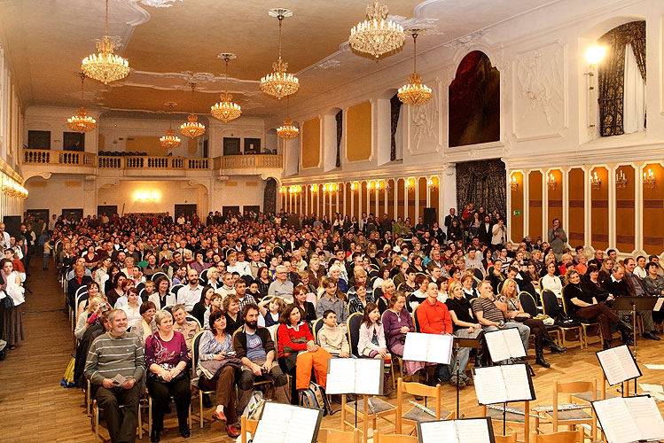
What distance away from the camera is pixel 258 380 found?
209 inches

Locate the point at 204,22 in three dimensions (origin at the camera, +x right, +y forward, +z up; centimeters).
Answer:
(-334, 1395, 521)

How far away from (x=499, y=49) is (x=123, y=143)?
23402mm

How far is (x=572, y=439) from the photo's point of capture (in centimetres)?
363

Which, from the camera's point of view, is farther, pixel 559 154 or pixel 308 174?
pixel 308 174

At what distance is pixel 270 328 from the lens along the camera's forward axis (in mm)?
6172

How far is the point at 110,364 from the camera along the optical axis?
4812 millimetres

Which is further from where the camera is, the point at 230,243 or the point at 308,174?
the point at 308,174

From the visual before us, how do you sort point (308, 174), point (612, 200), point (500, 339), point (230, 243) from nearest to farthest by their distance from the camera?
point (500, 339)
point (612, 200)
point (230, 243)
point (308, 174)

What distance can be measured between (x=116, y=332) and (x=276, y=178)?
24.0 m

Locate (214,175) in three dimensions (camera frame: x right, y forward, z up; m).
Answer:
(-6.67, 30.16, 2.58)

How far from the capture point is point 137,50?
655 inches

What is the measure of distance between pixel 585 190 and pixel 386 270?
6.30 metres

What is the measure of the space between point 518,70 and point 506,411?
11293mm

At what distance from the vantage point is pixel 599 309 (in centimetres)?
772

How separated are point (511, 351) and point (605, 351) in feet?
2.82

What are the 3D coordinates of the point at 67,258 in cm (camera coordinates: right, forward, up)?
(-574, 1158, -80)

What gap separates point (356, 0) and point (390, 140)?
800cm

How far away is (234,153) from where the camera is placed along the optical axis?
30828 millimetres

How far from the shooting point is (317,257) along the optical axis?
10.1 metres

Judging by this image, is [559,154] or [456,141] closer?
[559,154]

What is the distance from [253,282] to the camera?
25.7 ft

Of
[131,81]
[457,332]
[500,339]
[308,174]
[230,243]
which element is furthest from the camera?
[308,174]
